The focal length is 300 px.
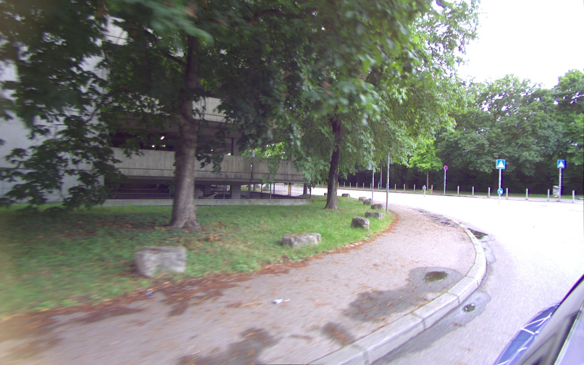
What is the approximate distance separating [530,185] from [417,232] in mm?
37909

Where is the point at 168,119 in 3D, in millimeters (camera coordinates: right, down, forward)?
(-5891, -2817, 14831)

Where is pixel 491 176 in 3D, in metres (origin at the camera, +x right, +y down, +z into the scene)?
(26.70, -0.36, 39.67)

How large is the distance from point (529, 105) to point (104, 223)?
36.9 metres

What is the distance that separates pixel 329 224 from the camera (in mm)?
8364

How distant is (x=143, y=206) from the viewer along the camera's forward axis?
12.8 m

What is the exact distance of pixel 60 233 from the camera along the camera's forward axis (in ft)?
20.0

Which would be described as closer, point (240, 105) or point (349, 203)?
point (240, 105)

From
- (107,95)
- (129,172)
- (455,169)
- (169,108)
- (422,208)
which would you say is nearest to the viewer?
(169,108)

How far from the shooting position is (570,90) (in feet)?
97.1

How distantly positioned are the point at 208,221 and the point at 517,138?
1327 inches

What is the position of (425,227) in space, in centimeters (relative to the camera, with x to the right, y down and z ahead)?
(420, 142, 927)

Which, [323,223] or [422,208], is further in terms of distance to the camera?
[422,208]

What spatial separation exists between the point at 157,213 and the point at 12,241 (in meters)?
3.89

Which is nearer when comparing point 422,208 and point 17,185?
point 17,185

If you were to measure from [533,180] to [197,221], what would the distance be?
47911mm

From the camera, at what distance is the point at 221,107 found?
19.6 ft

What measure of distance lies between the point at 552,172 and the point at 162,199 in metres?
45.2

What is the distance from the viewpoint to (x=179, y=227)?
259 inches

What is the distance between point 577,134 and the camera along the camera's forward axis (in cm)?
3044

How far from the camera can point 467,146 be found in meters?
31.4

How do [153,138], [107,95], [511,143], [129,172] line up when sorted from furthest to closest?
[511,143], [129,172], [153,138], [107,95]

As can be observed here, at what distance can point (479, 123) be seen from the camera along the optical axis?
32.3 m
